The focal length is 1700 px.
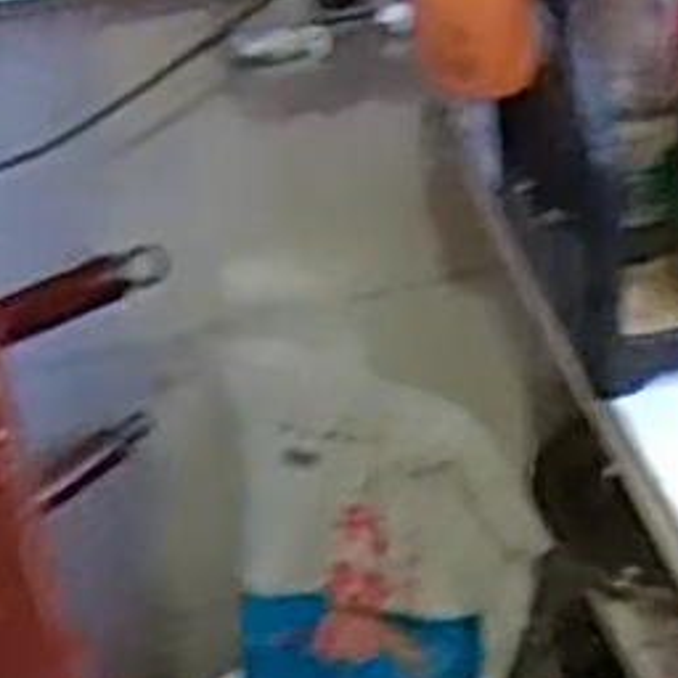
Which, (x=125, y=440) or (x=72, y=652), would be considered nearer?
(x=72, y=652)

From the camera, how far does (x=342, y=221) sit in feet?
4.574

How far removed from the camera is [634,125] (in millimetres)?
1065

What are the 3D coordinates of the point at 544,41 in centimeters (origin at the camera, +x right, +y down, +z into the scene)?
(11.6, -17.0, 95.7)

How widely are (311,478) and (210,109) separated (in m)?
0.319

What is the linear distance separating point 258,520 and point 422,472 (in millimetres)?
142

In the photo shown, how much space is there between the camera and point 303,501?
4.690 ft

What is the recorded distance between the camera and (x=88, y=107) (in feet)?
3.913

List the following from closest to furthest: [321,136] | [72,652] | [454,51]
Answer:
[72,652], [454,51], [321,136]

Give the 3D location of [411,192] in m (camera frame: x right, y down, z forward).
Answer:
(0.059, -0.119, 1.377)

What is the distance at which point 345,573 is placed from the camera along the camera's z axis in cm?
144.2

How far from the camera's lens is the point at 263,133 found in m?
1.348

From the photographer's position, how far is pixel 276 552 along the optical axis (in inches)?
56.31

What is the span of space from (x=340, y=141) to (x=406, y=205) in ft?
0.259

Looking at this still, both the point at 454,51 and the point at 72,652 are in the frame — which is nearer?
the point at 72,652

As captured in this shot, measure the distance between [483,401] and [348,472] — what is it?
0.420ft

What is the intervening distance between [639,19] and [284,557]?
0.594 m

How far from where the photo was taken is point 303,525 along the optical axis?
4.704 feet

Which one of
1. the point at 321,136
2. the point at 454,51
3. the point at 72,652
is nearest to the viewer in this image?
the point at 72,652

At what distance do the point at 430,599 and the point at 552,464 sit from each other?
0.153m

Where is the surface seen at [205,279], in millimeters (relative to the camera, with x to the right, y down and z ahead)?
(-108, -49, 1403)

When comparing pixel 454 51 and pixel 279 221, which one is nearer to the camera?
pixel 454 51

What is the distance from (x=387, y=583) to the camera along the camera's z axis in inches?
56.43
